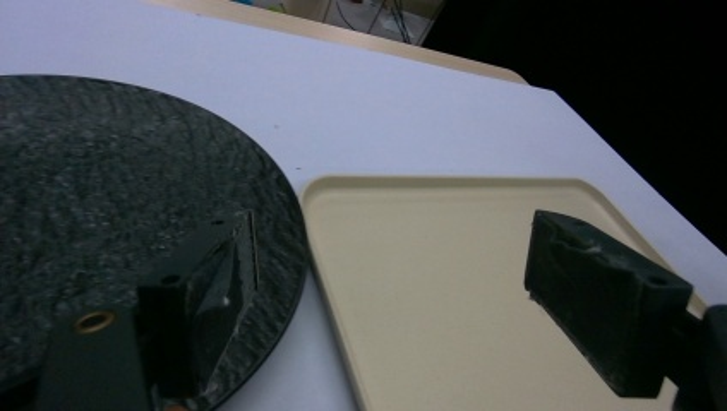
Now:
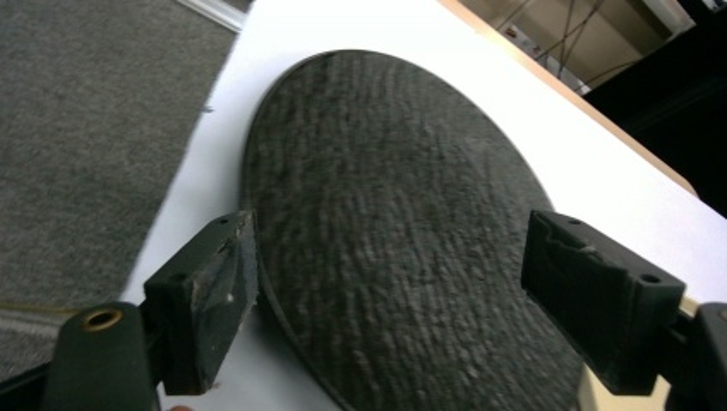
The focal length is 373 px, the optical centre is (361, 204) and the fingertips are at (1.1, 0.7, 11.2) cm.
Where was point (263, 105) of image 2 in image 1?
out of view
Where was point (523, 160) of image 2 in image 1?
[223, 120]
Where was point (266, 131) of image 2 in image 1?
out of view
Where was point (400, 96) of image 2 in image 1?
[30, 113]
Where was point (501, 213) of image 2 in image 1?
[202, 183]
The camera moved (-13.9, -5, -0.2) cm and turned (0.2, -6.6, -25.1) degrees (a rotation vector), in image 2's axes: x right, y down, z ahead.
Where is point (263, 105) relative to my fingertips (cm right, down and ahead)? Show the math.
Same point in image 1: out of view, so can't triangulate
Depth by eye: about 14.5 cm
Right of the camera = (x - centre x) * depth / focal length = (263 - 361) * 14.5 / 373 = -3.8 cm
Down from the camera = (y - centre y) * depth / focal length = (105 - 204) * 14.5 / 373 = -3.8 cm
Offset = (right, down, depth) - fingertips = (-3.8, -3.8, 14.5) - (1.1, 0.7, 11.2) = (-4.9, -4.5, 3.3) cm
Would the fingertips close on that exact spot? no
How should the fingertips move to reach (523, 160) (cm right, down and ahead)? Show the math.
Same point in image 1: (223, 120)
Lens distortion: small
With the camera's turn undone = (223, 120) rotated by (-0.2, 6.6, 25.1) degrees = (315, 84)
Disparity in x = 315 - 523 = -208 px
Pixels from centre = 315 - 361 = -46 px
Depth = (focal length * move right - pixels from centre * move ahead) / disparity = (373 * (-13.9) - (-46) * (-0.2)) / (-208) = (-5184.7 - 9.2) / (-208) = -5193.9 / (-208) = 25.0 cm
Right of the camera = (x - centre x) * depth / focal length = (523 - 361) * 25.0 / 373 = 10.9 cm
Down from the camera = (y - centre y) * depth / focal length = (160 - 204) * 25.0 / 373 = -2.9 cm
Offset = (right, down, depth) - fingertips = (10.9, -2.9, 25.0) - (1.1, 0.7, 11.2) = (9.8, -3.6, 13.8) cm
Would the fingertips close on that exact spot? no
